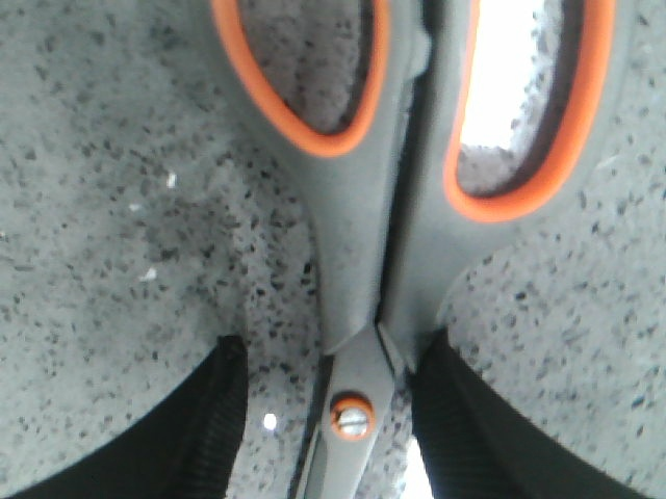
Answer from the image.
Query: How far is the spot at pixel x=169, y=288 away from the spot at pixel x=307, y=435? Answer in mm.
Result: 53 millimeters
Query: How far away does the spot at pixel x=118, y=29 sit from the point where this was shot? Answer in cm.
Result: 10.5 centimeters
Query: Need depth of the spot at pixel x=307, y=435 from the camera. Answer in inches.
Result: 5.4 inches
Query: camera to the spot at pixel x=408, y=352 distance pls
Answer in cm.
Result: 12.1 centimeters
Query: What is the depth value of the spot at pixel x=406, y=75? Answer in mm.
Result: 99 millimeters
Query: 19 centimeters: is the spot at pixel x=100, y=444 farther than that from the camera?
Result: no
